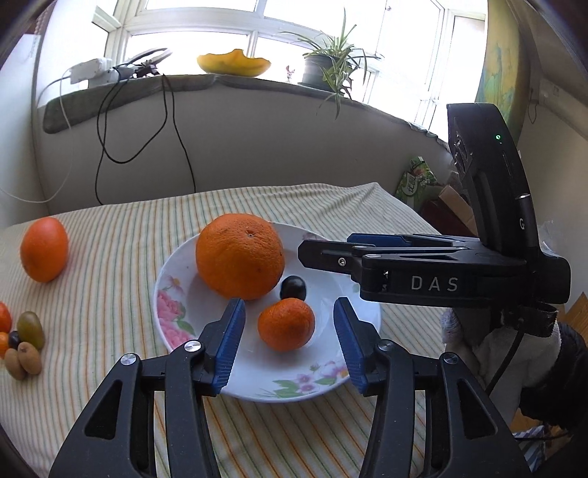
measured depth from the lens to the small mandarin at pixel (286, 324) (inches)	5.3
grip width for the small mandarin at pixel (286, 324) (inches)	1.5
